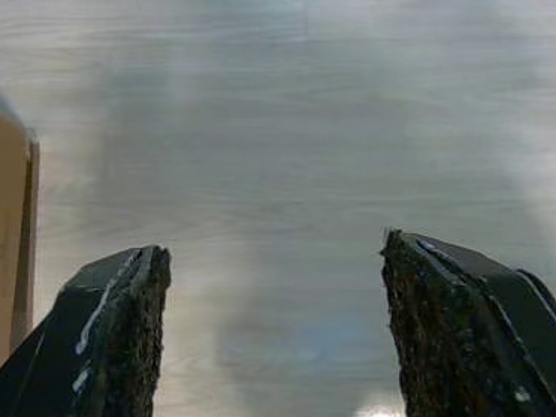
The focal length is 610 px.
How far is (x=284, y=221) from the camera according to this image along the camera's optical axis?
65.7 centimetres

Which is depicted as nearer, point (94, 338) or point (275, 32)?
point (94, 338)

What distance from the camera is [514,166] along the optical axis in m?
0.659

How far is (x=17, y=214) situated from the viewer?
0.584 m

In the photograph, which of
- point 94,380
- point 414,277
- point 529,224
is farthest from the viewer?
point 529,224

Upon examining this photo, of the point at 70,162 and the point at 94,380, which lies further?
the point at 70,162

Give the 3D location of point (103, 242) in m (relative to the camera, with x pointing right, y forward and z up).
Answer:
(-0.193, 0.657, -0.038)

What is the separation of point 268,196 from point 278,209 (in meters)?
0.019

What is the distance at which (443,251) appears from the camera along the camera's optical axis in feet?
0.304

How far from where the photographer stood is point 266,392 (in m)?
0.625

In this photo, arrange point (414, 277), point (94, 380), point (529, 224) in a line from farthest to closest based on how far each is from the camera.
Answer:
point (529, 224) → point (414, 277) → point (94, 380)

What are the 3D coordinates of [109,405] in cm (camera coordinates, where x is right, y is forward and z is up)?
(-2.0, 6.9, -2.3)

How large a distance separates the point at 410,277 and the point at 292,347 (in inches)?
21.65

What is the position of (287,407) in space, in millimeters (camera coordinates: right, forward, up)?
(8, 622, -202)

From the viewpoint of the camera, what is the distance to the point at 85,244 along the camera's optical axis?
2.160 feet

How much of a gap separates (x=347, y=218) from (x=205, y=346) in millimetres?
200

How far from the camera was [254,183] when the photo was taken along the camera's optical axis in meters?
0.667

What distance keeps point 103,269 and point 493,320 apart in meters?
0.053

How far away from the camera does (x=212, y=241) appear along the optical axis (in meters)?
0.655

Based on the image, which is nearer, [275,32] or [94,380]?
[94,380]

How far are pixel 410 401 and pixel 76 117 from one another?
26.00 inches

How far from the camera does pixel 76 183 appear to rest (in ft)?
2.213

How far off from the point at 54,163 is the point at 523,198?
20.13 inches
